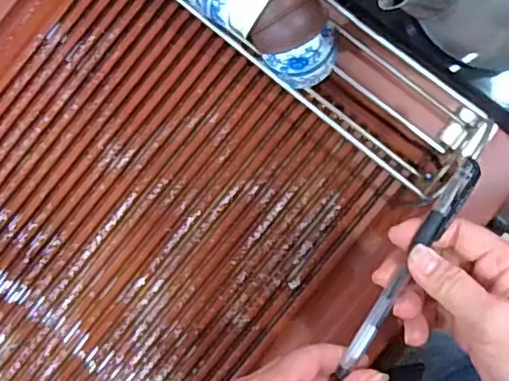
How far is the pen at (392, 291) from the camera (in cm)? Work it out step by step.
Opposite edges: (476, 160), (336, 376)
Real size across the view ≈ 14.8 cm
Apparent size = sqrt((476 - 336)^2 + (376 - 160)^2) = 257 px
Focal length ≈ 600 px
Depth = focal length * real size / apparent size = 600 * 14.8 / 257 = 34.6 cm
